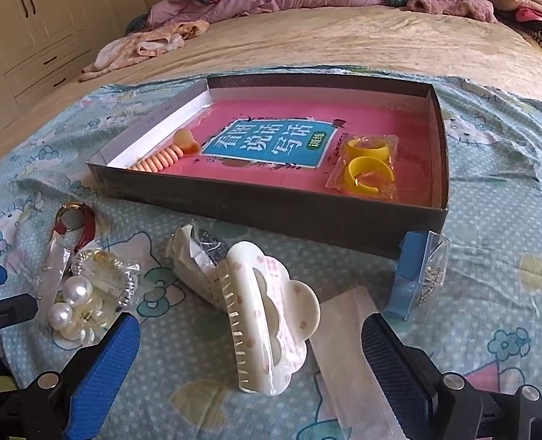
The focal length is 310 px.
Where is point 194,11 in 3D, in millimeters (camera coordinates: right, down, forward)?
(-357, -1041, 1231)

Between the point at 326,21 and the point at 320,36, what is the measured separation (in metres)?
0.282

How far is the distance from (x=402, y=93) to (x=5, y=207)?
55.2 centimetres

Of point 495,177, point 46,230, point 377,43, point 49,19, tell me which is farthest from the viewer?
point 49,19

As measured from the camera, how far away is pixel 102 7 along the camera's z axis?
1870mm

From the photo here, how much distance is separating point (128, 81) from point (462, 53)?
0.809 metres

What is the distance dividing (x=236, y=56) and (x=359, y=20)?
50.0 cm

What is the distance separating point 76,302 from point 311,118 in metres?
0.284

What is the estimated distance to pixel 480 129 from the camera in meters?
0.273

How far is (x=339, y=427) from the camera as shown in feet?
0.396

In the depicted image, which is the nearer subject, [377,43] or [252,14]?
[377,43]

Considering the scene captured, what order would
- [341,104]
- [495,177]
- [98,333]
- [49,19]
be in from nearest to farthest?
1. [98,333]
2. [495,177]
3. [341,104]
4. [49,19]

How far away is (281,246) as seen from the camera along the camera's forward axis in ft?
0.674

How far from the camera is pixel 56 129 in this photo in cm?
50.9

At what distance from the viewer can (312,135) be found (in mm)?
287

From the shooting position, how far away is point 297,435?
12.1 cm

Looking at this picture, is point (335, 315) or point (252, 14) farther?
point (252, 14)

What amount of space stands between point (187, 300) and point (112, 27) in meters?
2.870

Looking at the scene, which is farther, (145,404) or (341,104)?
(341,104)

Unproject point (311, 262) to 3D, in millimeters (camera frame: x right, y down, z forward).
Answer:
(26, 27, 194)

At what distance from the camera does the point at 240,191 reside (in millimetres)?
192

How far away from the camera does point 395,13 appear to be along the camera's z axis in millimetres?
932

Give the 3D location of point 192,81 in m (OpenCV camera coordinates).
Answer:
(-0.140, -0.257, 0.513)
